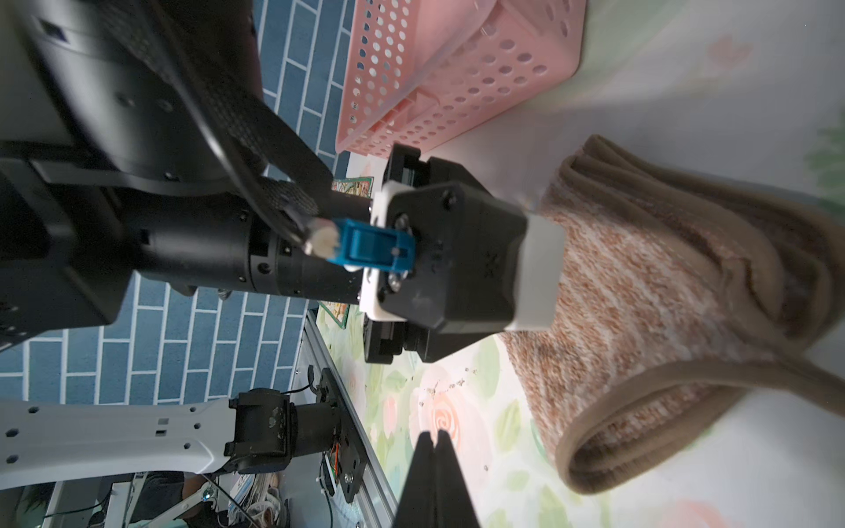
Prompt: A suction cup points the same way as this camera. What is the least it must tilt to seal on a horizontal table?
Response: ~56 degrees

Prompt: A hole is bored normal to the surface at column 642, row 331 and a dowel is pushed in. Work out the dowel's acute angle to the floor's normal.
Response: ~5 degrees

